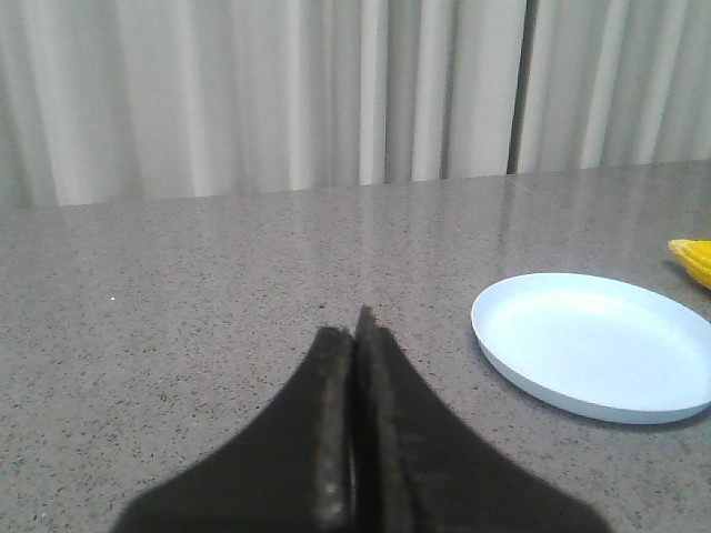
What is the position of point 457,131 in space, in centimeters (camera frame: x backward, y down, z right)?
(-85.7, -17.3, 15.8)

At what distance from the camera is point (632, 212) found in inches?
27.55

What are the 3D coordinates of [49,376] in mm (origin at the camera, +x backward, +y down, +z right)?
(-395, 97, -221)

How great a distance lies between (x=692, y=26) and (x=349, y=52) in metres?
0.55

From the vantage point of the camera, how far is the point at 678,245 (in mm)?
550

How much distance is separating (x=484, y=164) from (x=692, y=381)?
532mm

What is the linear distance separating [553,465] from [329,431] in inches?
11.30

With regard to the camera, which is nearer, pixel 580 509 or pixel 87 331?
pixel 580 509

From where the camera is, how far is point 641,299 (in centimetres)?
46.5

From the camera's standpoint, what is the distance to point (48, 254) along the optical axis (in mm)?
587

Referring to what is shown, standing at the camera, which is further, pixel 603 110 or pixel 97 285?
pixel 603 110

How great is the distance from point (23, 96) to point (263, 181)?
0.32 meters

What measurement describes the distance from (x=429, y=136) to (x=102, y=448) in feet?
2.06

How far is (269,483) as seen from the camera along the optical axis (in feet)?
0.21

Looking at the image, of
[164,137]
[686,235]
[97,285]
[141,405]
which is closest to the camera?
[141,405]

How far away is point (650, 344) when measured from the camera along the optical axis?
42.6 cm

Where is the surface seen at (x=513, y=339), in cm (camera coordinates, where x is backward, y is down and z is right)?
(-43.0, 7.7, 12.4)

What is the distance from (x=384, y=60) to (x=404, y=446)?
745 mm

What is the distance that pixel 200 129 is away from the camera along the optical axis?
730mm

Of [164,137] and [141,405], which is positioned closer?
[141,405]

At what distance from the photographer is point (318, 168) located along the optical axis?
80.5cm

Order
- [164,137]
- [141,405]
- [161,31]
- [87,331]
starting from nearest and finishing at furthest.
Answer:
1. [141,405]
2. [87,331]
3. [161,31]
4. [164,137]

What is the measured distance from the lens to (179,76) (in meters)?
0.70
